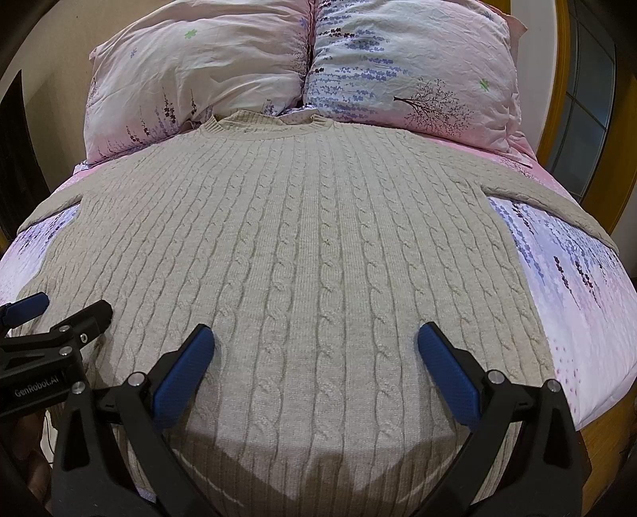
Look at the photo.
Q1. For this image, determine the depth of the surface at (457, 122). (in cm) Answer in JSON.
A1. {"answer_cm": 31.2}

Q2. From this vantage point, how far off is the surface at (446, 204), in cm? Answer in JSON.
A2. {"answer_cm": 18.8}

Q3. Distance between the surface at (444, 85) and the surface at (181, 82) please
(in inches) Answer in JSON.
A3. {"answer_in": 17.0}

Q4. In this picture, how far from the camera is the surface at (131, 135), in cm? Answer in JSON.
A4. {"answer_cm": 32.8}

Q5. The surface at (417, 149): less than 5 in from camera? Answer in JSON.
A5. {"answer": false}

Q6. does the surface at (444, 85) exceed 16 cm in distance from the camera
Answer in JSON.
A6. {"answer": true}

